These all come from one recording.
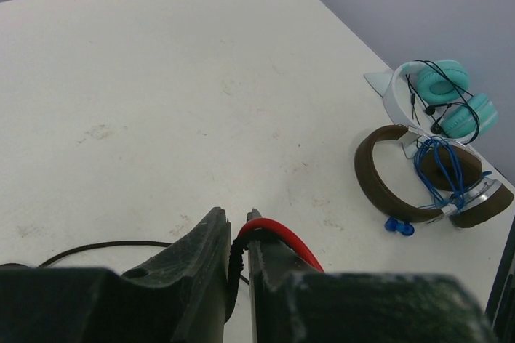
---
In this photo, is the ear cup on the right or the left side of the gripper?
Right
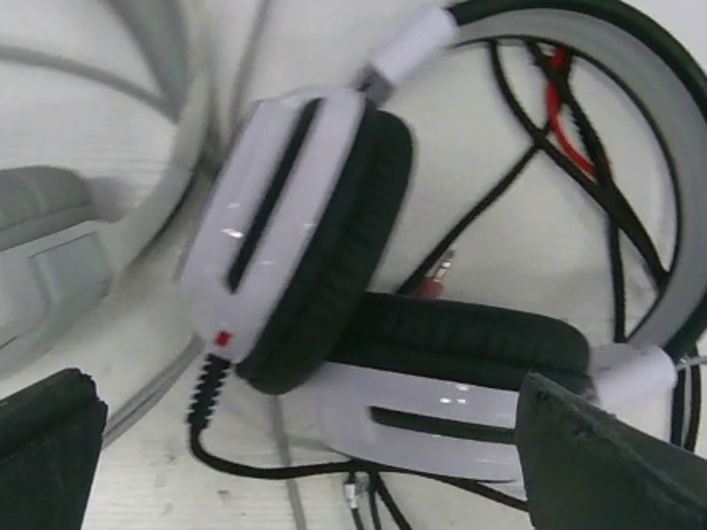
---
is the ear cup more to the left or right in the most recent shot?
Right
